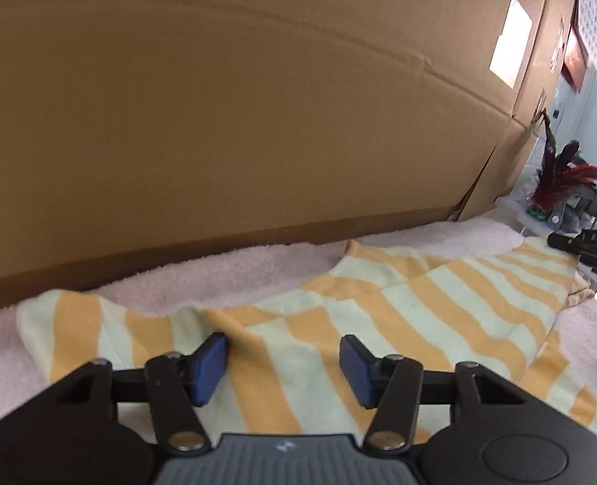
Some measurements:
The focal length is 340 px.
### Find which of the surface at (304, 347) and the striped garment near (392, 315) lies farther from the camera.
The striped garment near (392, 315), I'd say.

### From this vantage point, how far off is the cardboard boxes near (232, 114), in inches?
Close to 6.4 inches.

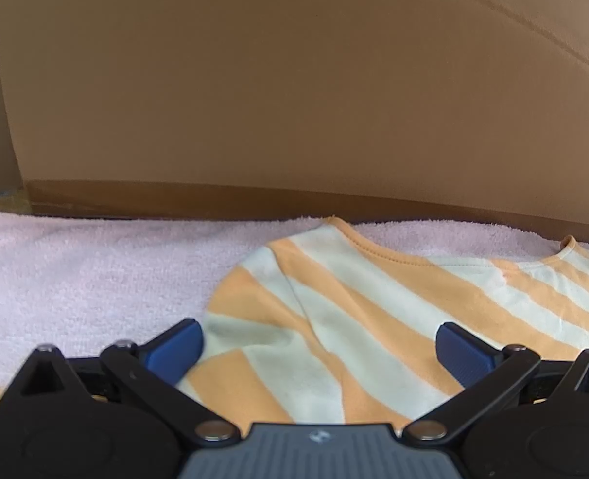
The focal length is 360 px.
### Find which of the pink towel near (43, 283) and the surface at (154, 199) lies farther from the camera.
The surface at (154, 199), I'd say.

### From this vantage point, how far off is the tall cardboard box wall near (312, 83), in inches?
Close to 6.7 inches.

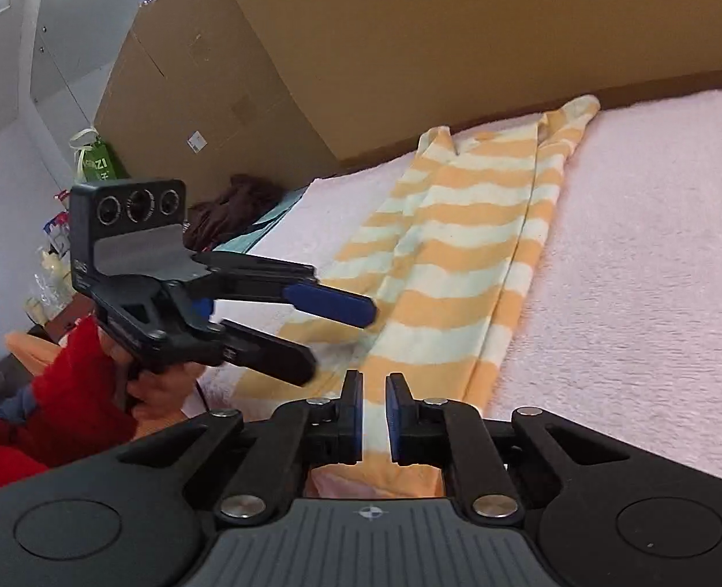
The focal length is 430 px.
### Find which of the red sleeve near (74, 379) and the pale fuzzy blanket near (684, 276) lies farther from the camera.
The red sleeve, I'd say.

### From this vantage point, how far off is the surface at (329, 224), in inches?
Close to 20.7 inches.

